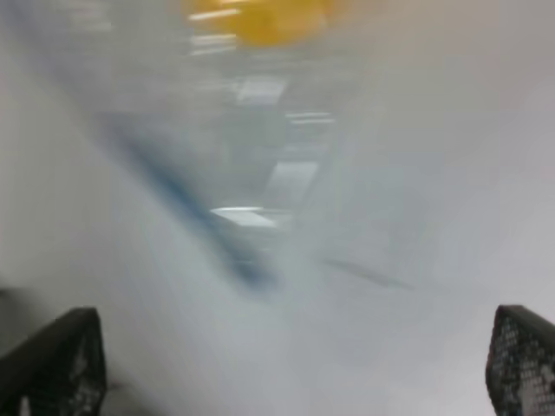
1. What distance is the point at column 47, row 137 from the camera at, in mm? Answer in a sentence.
From the viewpoint of this photo, the point at column 47, row 137 is 372 mm away.
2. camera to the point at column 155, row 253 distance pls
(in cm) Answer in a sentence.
The point at column 155, row 253 appears at a camera distance of 33.8 cm.
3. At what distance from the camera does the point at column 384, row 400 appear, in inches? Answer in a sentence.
From the lens, the point at column 384, row 400 is about 10.1 in away.
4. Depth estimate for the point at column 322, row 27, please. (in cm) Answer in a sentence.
The point at column 322, row 27 has a depth from the camera of 21.5 cm.
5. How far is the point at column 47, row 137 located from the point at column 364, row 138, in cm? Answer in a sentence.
The vector from the point at column 47, row 137 to the point at column 364, row 138 has a length of 25.1 cm.
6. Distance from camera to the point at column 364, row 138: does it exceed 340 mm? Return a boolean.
false
